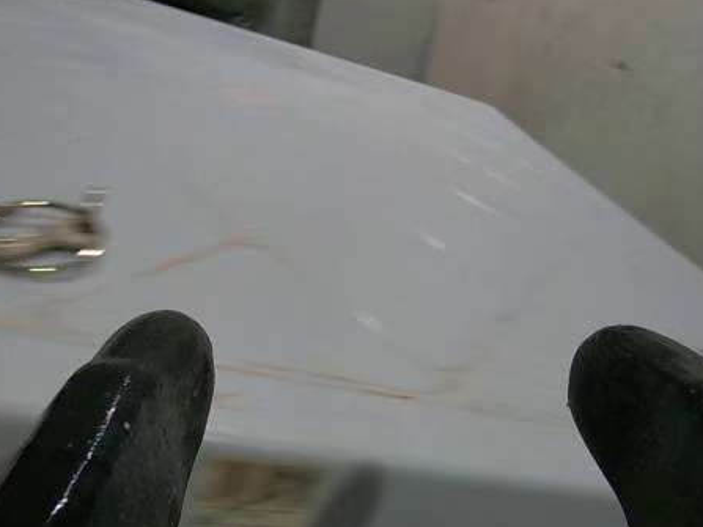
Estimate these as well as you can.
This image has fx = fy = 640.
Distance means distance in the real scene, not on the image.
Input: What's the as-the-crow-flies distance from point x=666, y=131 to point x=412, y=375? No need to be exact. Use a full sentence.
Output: Measured in 3D, the distance from point x=666, y=131 to point x=412, y=375 is 81 centimeters.
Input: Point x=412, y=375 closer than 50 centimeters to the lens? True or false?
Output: true
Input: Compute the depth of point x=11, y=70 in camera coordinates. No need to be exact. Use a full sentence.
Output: Point x=11, y=70 sits 41 centimeters from the camera.
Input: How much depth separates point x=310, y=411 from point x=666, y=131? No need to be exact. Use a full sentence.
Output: Behind point x=310, y=411, at a greater camera distance, sits point x=666, y=131, by 70 centimeters.
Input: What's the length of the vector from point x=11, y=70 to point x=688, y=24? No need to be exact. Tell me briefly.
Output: Straight-line distance, point x=11, y=70 to point x=688, y=24: 87 centimeters.
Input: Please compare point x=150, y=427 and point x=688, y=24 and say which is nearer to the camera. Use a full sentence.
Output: Comparing point x=150, y=427 with point x=688, y=24, the nearer to the camera is point x=150, y=427.
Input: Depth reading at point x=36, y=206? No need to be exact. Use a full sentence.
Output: The photo places point x=36, y=206 at a depth of 25 centimeters.
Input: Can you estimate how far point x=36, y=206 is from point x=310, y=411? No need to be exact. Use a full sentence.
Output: The segment joining point x=310, y=411 and point x=36, y=206 has a length of 14 centimeters.
